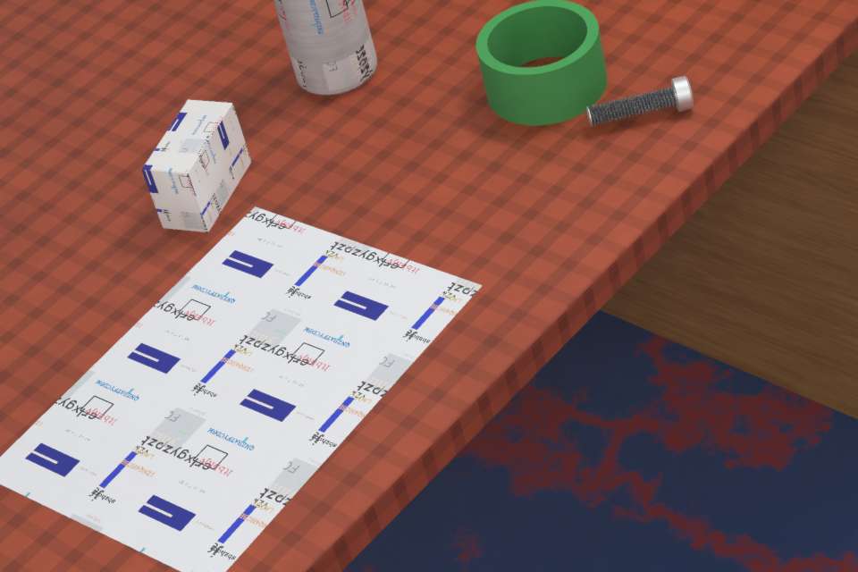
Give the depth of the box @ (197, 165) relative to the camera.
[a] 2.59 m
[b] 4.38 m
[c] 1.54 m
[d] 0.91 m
[c] 1.54 m
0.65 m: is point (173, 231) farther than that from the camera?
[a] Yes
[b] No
[a] Yes
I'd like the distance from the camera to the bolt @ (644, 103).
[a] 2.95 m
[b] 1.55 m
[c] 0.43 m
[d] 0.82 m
[b] 1.55 m
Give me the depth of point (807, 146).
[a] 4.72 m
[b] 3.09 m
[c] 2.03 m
[c] 2.03 m
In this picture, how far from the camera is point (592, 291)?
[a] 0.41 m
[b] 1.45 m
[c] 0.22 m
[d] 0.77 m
[b] 1.45 m
